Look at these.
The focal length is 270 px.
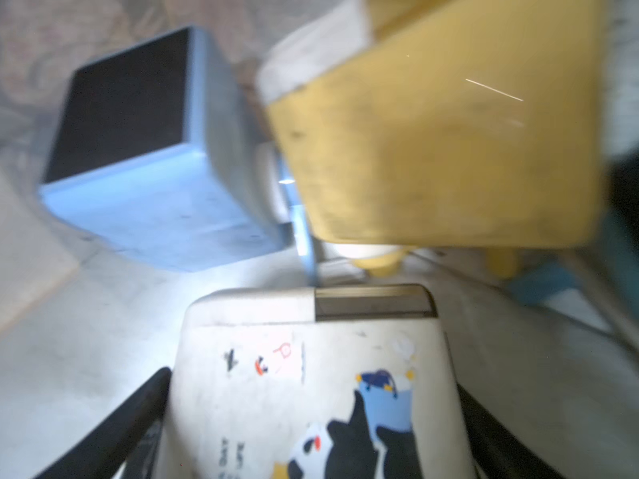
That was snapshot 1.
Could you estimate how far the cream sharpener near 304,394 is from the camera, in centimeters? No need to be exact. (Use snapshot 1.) It's roughly 7cm from the lens.
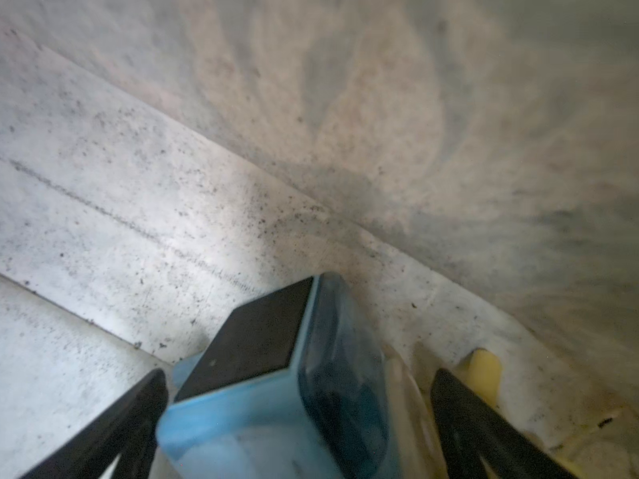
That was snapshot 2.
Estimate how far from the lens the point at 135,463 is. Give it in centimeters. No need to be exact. Around 8cm.
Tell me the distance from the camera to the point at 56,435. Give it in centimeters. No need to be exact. Looks like 10cm.
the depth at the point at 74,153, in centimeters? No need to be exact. It's about 10cm away.
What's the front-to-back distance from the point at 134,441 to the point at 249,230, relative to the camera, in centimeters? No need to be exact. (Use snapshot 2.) Just about 4cm.
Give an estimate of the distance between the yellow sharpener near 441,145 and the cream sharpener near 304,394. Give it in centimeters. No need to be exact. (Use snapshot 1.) They're about 7cm apart.
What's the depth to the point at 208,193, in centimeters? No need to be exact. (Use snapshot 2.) 11cm from the camera.
